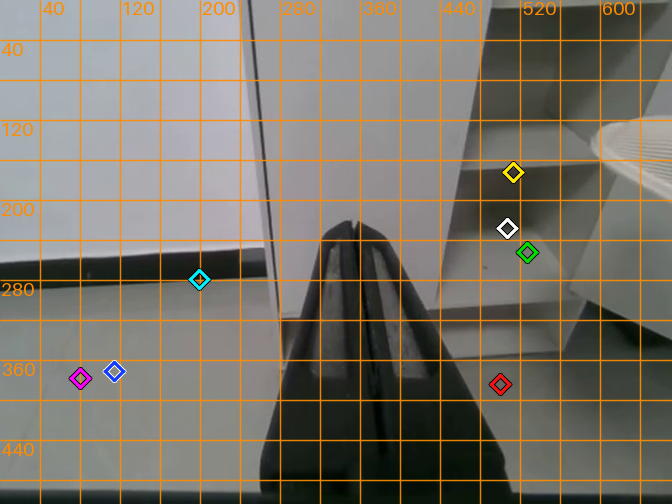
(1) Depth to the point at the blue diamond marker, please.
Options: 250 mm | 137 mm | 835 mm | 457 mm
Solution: 835 mm
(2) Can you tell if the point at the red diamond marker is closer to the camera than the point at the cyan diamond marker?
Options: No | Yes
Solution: Yes
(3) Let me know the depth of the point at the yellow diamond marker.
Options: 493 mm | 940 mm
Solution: 940 mm
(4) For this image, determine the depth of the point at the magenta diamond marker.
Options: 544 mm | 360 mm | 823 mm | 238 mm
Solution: 823 mm
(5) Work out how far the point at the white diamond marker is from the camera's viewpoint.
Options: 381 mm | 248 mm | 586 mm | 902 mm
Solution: 902 mm
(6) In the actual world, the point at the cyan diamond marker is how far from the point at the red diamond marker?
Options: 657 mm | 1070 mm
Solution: 657 mm
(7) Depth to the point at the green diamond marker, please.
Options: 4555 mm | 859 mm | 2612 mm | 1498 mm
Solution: 859 mm
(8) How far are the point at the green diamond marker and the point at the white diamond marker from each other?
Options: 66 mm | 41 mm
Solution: 66 mm
